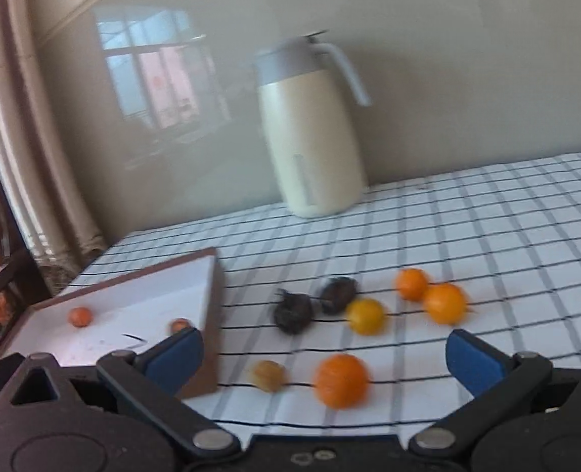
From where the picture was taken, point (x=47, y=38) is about sixty-nine centimetres away.
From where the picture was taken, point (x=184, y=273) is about forty-seven centimetres away.
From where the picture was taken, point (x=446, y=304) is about twenty-seven centimetres away.
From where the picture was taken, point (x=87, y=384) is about eight centimetres away.
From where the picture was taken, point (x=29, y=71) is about sixty-four centimetres away.
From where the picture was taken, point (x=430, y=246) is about forty centimetres away.
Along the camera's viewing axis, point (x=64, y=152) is seventy-eight centimetres out.
